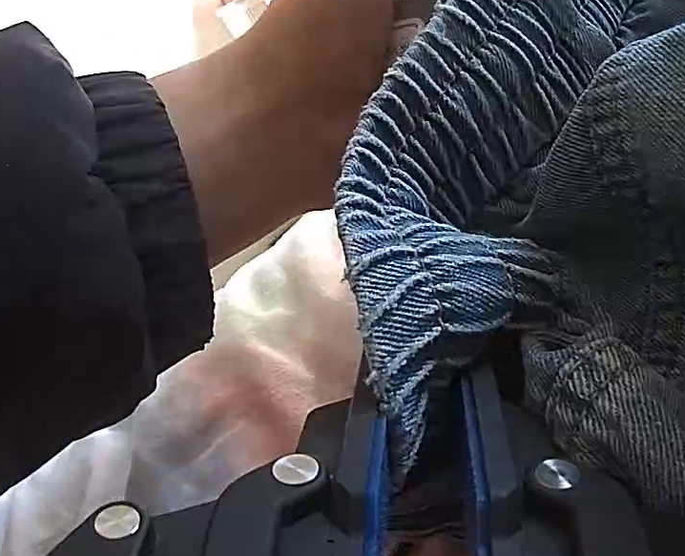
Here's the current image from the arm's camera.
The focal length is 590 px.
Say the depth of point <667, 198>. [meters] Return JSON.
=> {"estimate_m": 0.084}
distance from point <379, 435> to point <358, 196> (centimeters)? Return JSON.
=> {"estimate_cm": 4.3}
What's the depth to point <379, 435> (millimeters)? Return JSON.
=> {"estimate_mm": 90}
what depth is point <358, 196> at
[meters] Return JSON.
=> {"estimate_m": 0.107}
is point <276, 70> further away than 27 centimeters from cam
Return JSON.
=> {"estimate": false}
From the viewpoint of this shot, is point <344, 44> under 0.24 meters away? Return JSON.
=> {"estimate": true}
